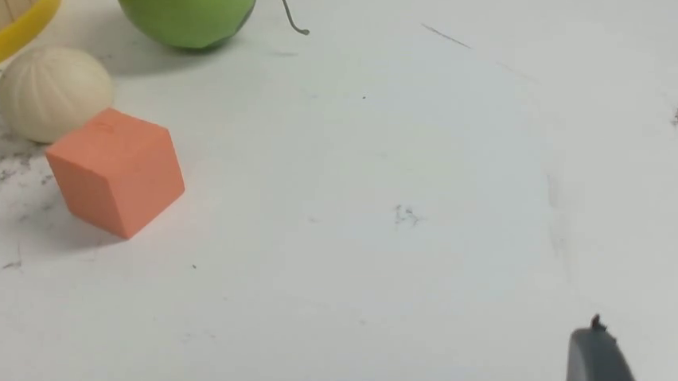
Input: Need to know if the point at (x=196, y=293) is further from the camera than the point at (x=57, y=11).
Output: No.
Input: How long would a straight line from the point at (x=411, y=317) to the point at (x=57, y=11) be? [centimeters]
Output: 32.4 cm.
Input: So how far away from us is the point at (x=29, y=38) in this picture? [centimeters]
Output: 43.6 cm.
Input: closer to camera: the point at (x=216, y=193) or the point at (x=239, y=25)?
Output: The point at (x=216, y=193).
Input: depth of the point at (x=411, y=317)
[centimeters]
Output: 26.2 cm.
Input: Let me know the depth of the point at (x=664, y=201). [centimeters]
Output: 29.4 cm.
